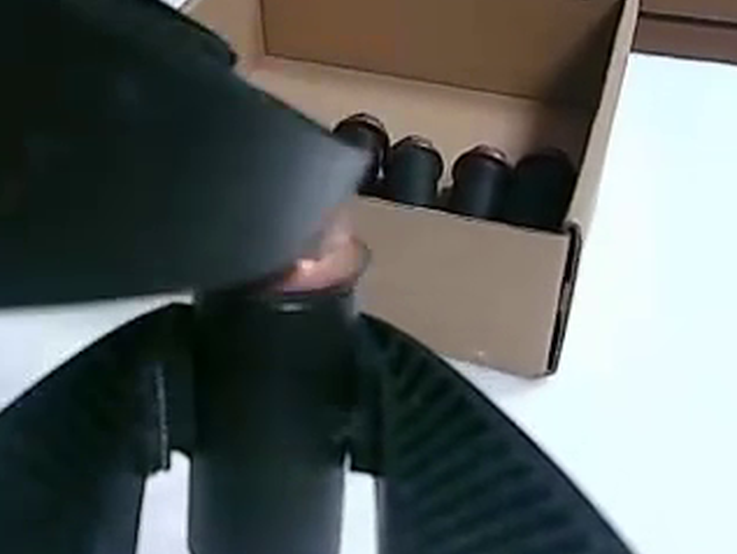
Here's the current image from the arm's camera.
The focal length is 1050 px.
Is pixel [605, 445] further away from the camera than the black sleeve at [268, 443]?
Yes

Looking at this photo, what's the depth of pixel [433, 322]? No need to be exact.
Around 0.30 m

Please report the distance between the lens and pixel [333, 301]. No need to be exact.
Around 0.12 m

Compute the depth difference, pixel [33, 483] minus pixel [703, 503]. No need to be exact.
Around -0.17 m

